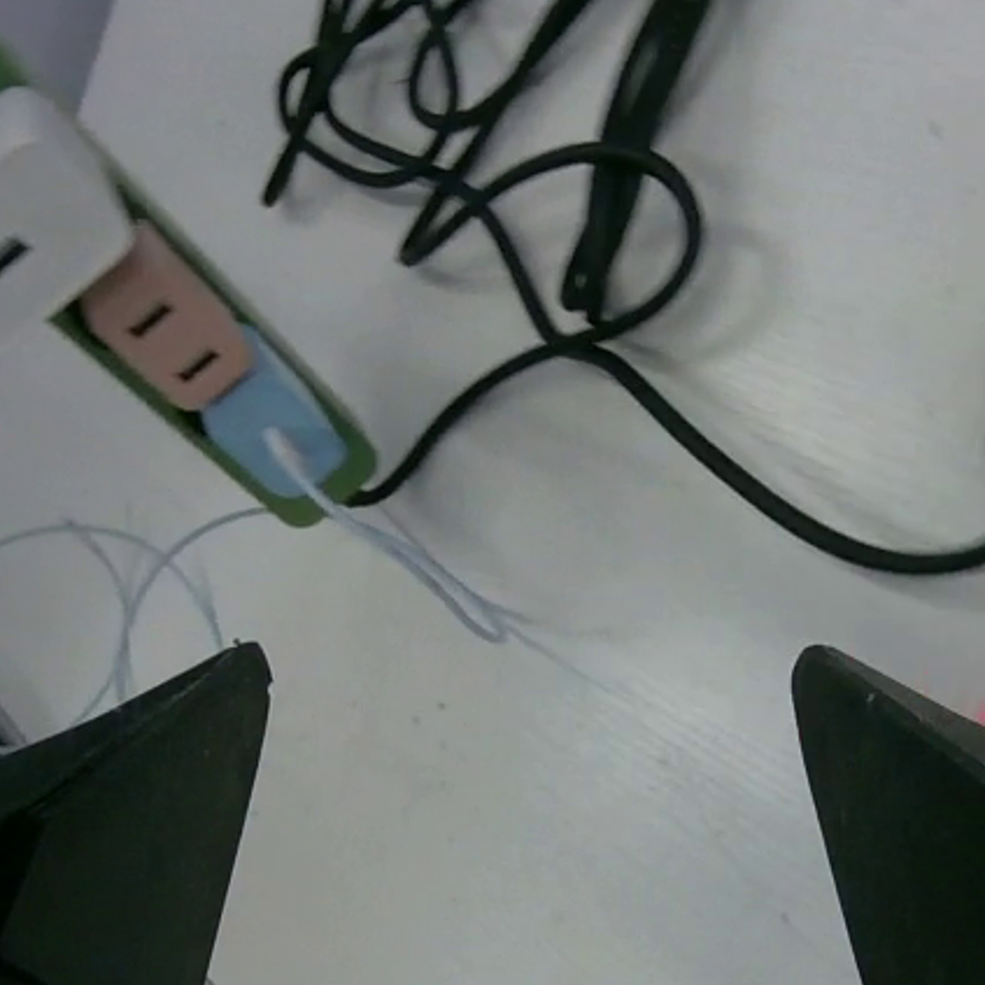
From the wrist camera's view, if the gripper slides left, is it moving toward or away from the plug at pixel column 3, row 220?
toward
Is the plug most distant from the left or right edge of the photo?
right
